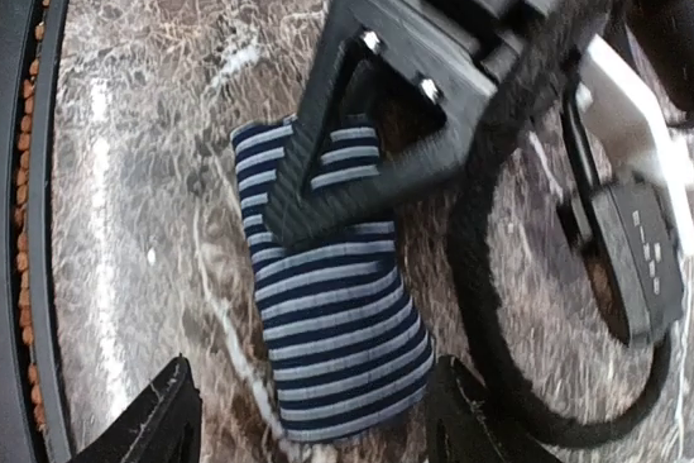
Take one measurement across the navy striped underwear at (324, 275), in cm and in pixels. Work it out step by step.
Real size ≈ 4.5 cm
Edge pixels: (254, 291), (395, 260)
Size in the image = √((395 − 254)² + (291 − 260)²) = 144 px
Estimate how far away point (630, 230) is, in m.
0.10
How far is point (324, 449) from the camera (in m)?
0.15
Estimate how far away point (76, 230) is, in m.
0.15
